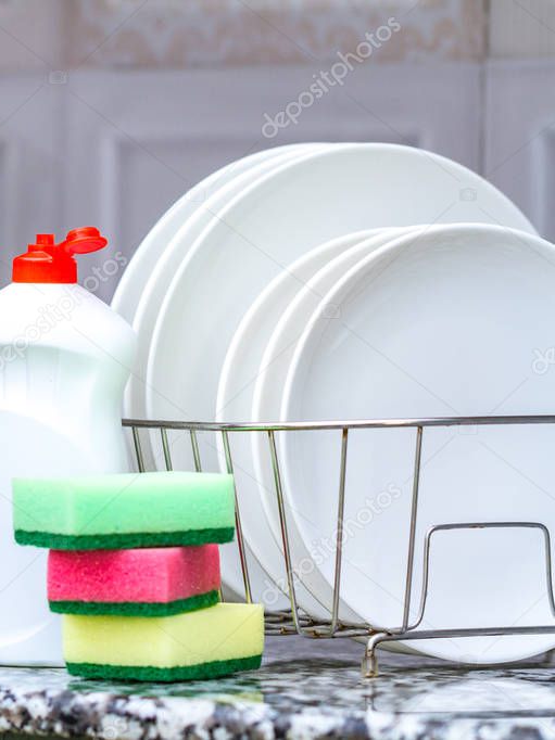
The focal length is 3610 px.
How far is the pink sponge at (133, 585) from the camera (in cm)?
157.0
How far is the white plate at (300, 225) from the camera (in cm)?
174.1
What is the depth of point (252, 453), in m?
1.693
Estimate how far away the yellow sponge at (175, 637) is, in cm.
159.1
